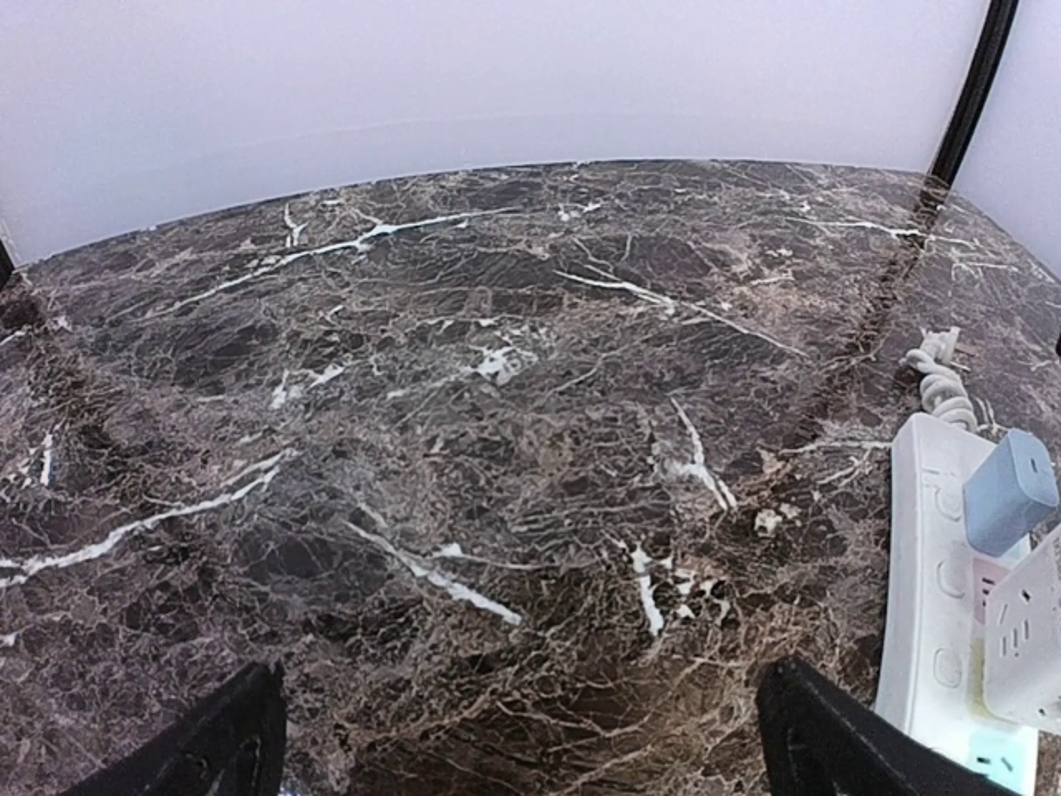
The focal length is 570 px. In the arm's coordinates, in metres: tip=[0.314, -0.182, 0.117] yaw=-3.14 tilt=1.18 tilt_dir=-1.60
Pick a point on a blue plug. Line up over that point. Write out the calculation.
Blue plug: at (1000, 506)
Where the gripper would land: (506, 770)
Offset right in the picture ≈ 0.211 m
Offset up in the picture ≈ 0.067 m
Picture right, in the arm's axes = (cos(yaw), sin(yaw)) = (cos(-3.14), sin(-3.14)) = (-1.000, -0.002)
Picture up, in the arm's axes = (-sin(yaw), cos(yaw)) = (0.002, -1.000)
Move = offset right × picture right + offset up × picture up = 0.211 × (-1.000, -0.002) + 0.067 × (0.002, -1.000) = (-0.211, -0.067) m
Goal = tip + move = (0.314, -0.182) + (-0.211, -0.067) = (0.103, -0.249) m
Length of the move = √((-0.211)² + (-0.067)²) = 0.221 m
Lined up before the move (within 0.02 m)? 0.221 ≥ 0.02, so no
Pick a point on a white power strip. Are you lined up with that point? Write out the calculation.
White power strip: at (930, 695)
Where the gripper would land: (506, 770)
Offset right in the picture ≈ 0.158 m
Offset up in the picture ≈ 0.001 m
Picture right, in the arm's axes = (cos(yaw), sin(yaw)) = (cos(-3.14), sin(-3.14)) = (-1.000, -0.002)
Picture up, in the arm's axes = (-sin(yaw), cos(yaw)) = (0.002, -1.000)
Move = offset right × picture right + offset up × picture up = 0.158 × (-1.000, -0.002) + 0.001 × (0.002, -1.000) = (-0.158, -0.001) m
Goal = tip + move = (0.314, -0.182) + (-0.158, -0.001) = (0.156, -0.183) m
Length of the move = √((-0.158)² + (-0.001)²) = 0.158 m
Lined up (within 0.02 m)? 0.158 ≥ 0.02, so no
